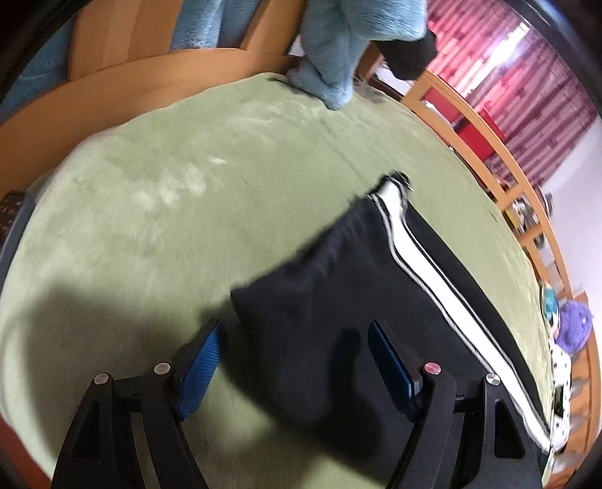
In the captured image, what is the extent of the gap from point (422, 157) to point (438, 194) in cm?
16.4

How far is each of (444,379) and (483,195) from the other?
1019 millimetres

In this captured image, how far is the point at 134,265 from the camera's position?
0.100m

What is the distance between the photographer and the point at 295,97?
287 millimetres

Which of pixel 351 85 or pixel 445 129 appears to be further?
pixel 445 129

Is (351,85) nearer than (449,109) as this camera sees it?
Yes

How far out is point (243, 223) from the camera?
0.139 m

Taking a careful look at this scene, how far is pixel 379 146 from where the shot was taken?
1.095ft

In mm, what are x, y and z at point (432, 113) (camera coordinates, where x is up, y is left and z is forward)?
(630, -588, 715)

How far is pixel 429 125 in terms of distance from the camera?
76.1 cm

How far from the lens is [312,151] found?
0.722 ft

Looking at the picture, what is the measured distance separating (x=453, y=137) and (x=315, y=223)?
1.024m

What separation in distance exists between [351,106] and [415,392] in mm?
531

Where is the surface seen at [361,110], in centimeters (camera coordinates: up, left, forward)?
(33.8, -14.7, 43.0)

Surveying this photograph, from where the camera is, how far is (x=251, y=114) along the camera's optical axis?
0.685 feet

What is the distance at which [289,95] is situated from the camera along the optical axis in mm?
282

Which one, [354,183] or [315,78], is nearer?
[354,183]
